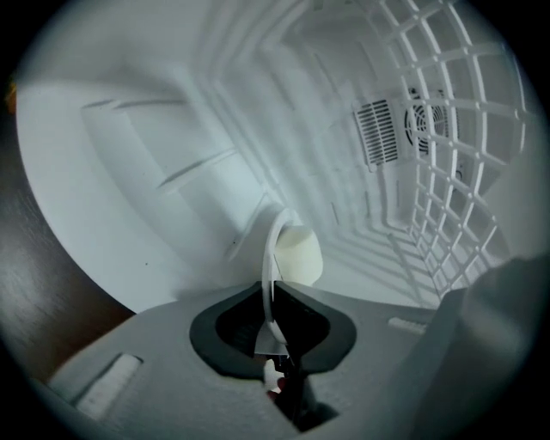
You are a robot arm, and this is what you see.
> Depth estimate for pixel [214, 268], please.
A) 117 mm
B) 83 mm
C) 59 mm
B
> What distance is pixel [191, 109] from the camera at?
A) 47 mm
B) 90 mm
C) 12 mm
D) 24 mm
B
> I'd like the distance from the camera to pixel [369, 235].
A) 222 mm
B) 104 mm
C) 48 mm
A
